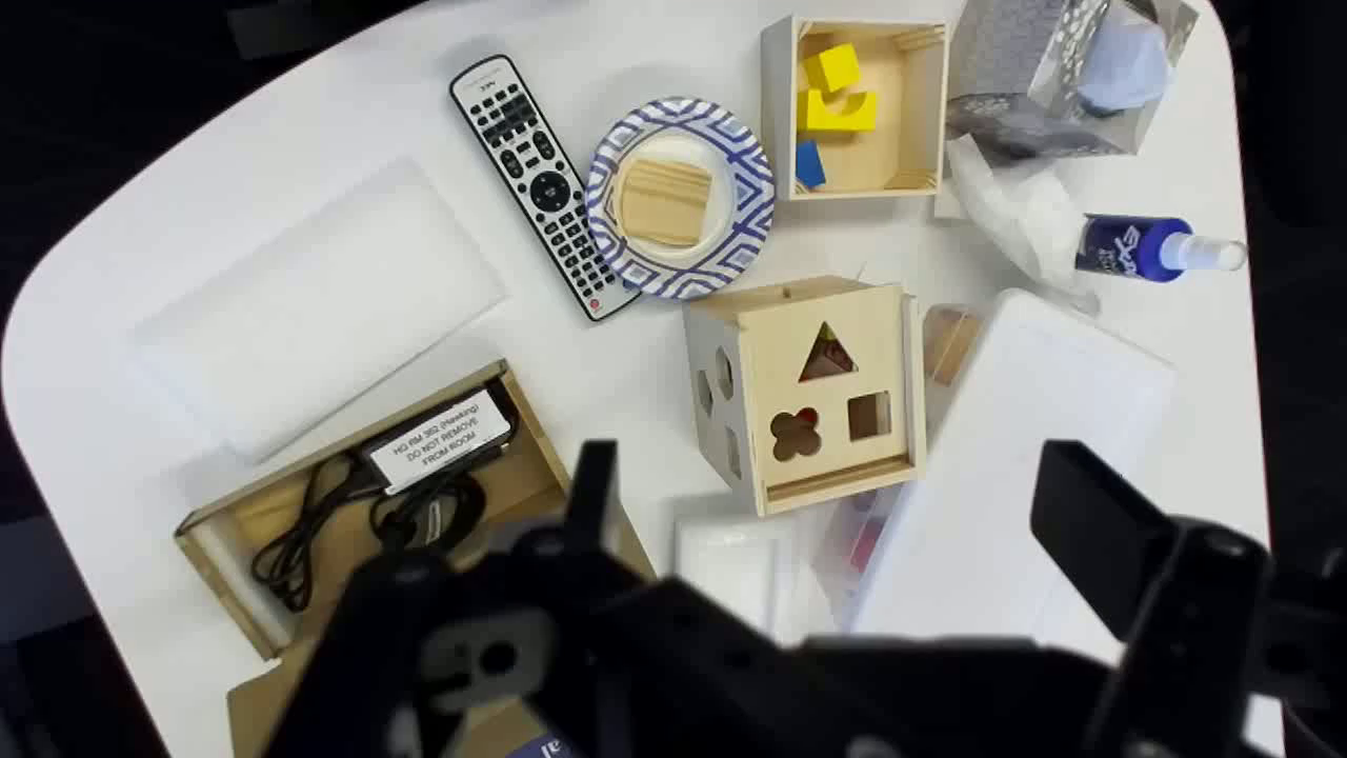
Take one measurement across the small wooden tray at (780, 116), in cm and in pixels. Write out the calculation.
Physical size ≈ 14.6 cm
Opposite edges: (762, 108), (946, 108)
Apparent size = 946 - 762 = 184 px
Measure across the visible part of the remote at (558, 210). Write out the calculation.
Physical size ≈ 20.7 cm
Opposite edges: (473, 65), (618, 312)
Apparent size = √((618 - 473)² + (312 - 65)²) = 286 px
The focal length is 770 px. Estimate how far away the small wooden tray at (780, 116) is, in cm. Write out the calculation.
Depth = focal length · physical size / apparent size = 770 · 14.6 / 184 = 61.1 cm
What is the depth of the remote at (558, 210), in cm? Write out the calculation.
Depth = focal length · physical size / apparent size = 770 · 20.7 / 286 = 55.7 cm
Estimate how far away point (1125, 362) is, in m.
0.64
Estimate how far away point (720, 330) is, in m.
0.56
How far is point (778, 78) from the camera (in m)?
0.59
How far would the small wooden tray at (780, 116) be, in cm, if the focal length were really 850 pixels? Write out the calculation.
Depth = focal length · physical size / apparent size = 850 · 14.6 / 184 = 67.4 cm
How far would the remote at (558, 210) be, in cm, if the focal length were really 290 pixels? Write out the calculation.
Depth = focal length · physical size / apparent size = 290 · 20.7 / 286 = 21.0 cm
